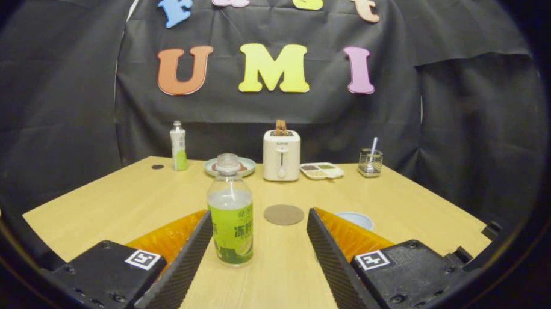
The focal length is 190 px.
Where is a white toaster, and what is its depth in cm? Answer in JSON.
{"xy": [281, 154], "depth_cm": 61.7}
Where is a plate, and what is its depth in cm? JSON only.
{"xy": [249, 169], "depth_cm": 69.1}
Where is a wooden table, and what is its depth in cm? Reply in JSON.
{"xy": [114, 202], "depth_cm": 35.9}
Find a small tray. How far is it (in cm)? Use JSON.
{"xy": [321, 171], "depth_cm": 69.1}
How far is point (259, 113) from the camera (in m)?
0.907
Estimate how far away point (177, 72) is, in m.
0.894
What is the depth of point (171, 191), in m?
0.494
